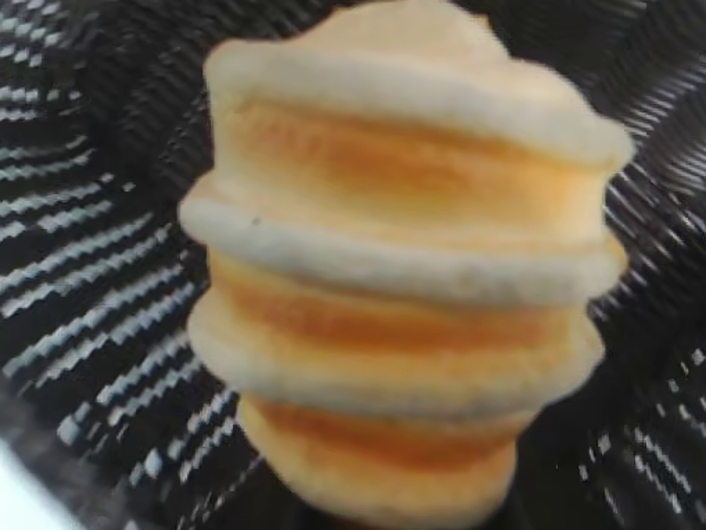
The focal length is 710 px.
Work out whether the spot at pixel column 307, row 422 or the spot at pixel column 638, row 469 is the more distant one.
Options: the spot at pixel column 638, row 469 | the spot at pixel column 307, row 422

the spot at pixel column 638, row 469

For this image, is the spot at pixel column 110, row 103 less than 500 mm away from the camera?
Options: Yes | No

Yes

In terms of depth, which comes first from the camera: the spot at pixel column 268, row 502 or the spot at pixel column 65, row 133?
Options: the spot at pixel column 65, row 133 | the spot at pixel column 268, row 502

the spot at pixel column 268, row 502

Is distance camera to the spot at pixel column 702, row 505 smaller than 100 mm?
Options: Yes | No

No

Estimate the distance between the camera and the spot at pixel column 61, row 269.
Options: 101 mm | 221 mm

221 mm

